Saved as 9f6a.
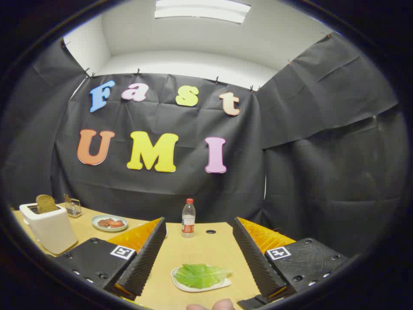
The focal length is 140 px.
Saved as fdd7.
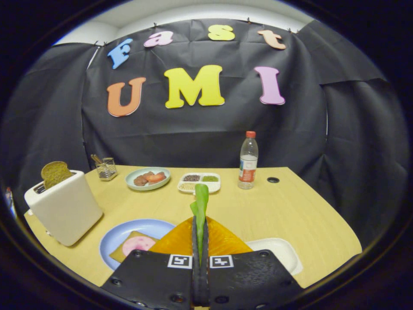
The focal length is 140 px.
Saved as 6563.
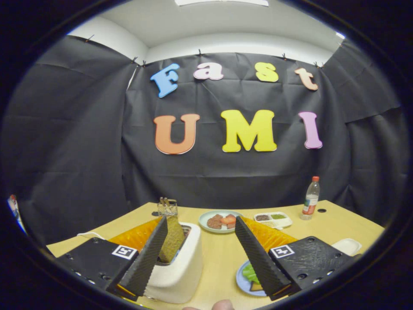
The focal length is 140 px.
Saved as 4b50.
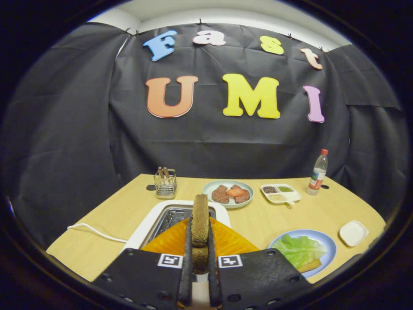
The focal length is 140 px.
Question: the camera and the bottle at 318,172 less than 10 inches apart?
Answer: nope

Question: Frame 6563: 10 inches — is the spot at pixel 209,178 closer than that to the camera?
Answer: nope

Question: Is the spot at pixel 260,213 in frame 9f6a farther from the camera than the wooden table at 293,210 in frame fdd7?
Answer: yep

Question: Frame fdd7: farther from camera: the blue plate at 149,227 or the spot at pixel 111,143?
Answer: the spot at pixel 111,143

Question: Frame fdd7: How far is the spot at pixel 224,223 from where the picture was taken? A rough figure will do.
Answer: approx. 13 inches

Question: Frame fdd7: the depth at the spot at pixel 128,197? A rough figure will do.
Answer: approx. 17 inches

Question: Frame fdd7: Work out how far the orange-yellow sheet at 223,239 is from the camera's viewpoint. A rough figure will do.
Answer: approx. 4 inches

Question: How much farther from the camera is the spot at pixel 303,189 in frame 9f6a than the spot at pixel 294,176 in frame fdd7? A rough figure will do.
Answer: 3 inches

